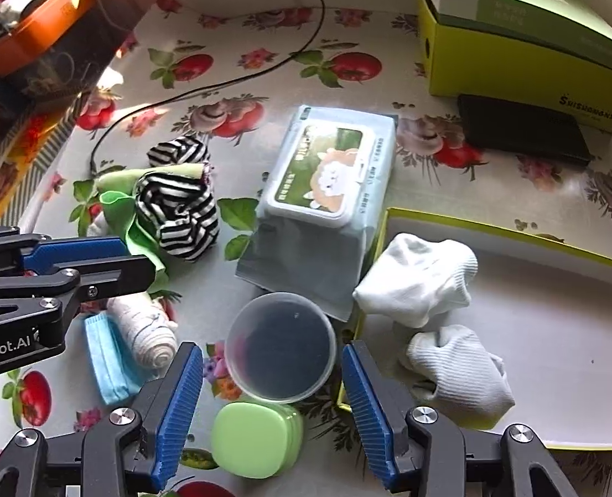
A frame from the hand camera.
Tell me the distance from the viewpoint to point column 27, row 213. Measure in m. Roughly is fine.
From the lens, point column 27, row 213 is about 0.40 metres away.
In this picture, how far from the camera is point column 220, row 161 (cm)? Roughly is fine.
Seen from the camera, point column 220, row 161 lies at a depth of 35 centimetres.
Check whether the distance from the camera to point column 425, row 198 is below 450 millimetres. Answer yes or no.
Yes
